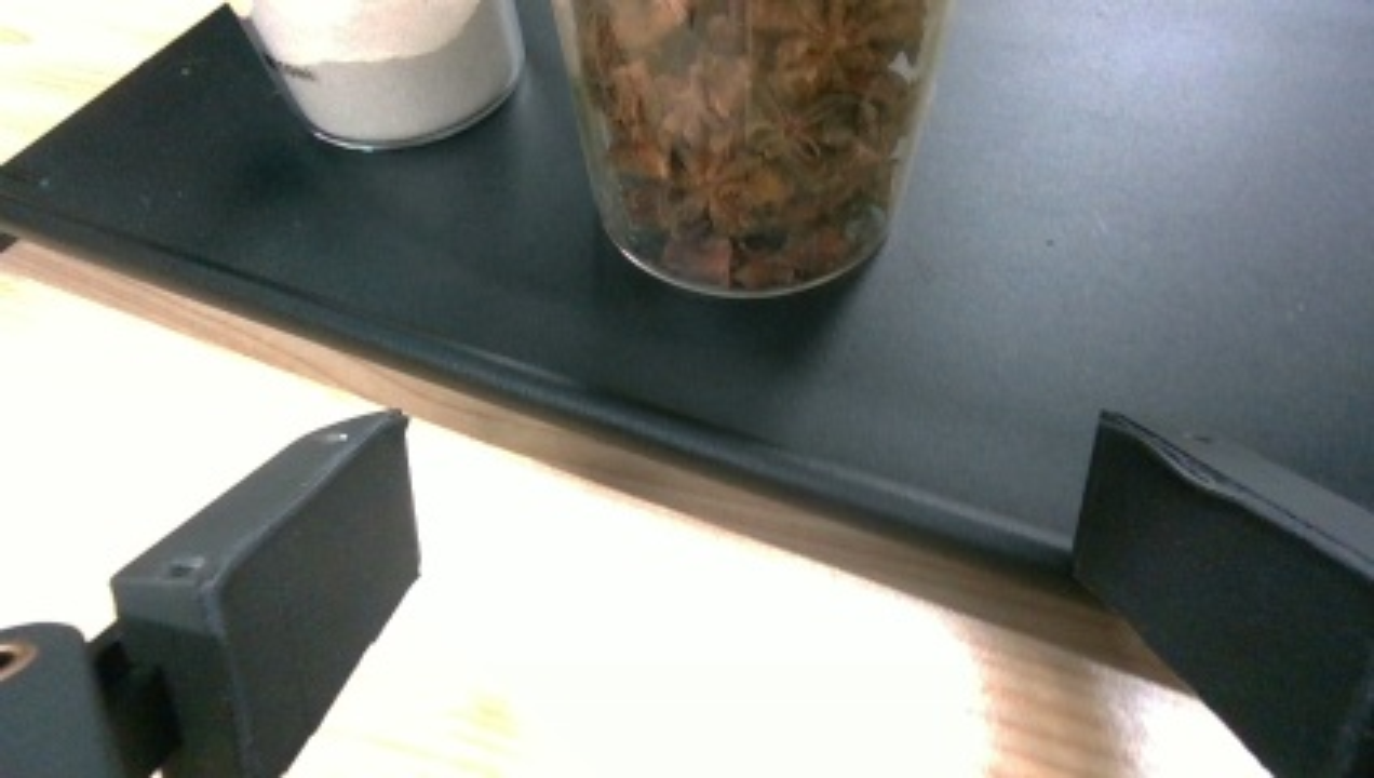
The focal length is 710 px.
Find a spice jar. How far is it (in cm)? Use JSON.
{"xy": [750, 102], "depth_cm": 10.5}
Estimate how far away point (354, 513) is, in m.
0.07
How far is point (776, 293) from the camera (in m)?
0.13
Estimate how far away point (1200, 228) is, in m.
0.14
